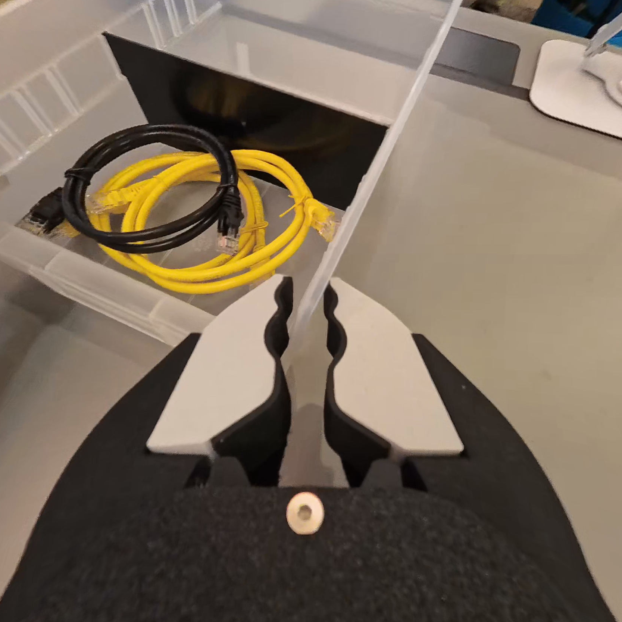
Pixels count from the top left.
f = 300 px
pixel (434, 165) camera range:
11 inches
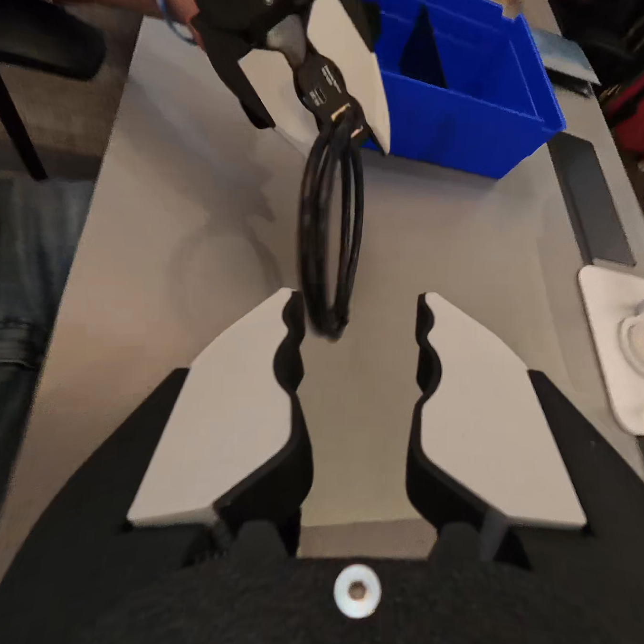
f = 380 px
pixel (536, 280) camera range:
18 inches
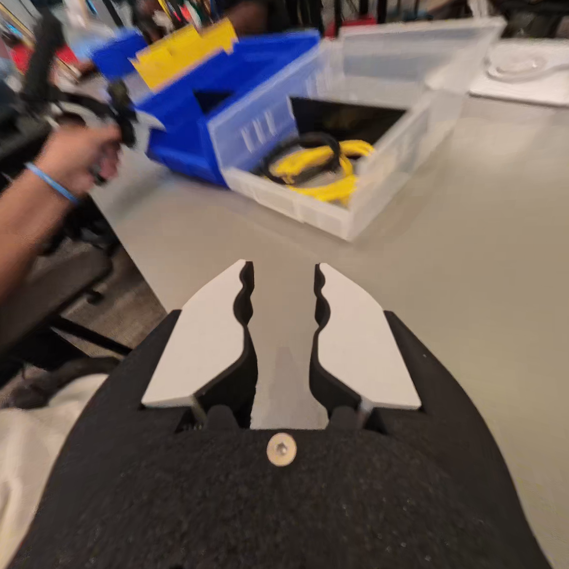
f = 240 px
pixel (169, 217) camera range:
15 inches
